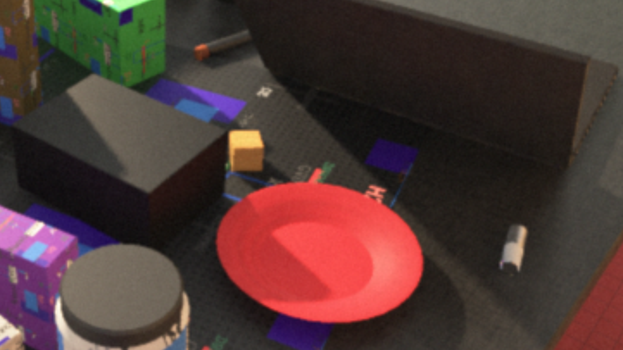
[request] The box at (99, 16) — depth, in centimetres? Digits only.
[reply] 89.4
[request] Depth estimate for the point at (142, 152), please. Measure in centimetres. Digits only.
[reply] 72.0
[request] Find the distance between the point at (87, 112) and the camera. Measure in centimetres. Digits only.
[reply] 75.8
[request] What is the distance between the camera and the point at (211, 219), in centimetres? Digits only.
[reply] 77.1
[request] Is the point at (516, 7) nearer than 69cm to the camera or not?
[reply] no
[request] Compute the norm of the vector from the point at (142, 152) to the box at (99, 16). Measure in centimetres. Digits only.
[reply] 24.6
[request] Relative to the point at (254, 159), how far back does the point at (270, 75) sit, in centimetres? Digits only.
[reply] 15.3
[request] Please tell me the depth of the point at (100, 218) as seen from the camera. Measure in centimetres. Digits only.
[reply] 73.0
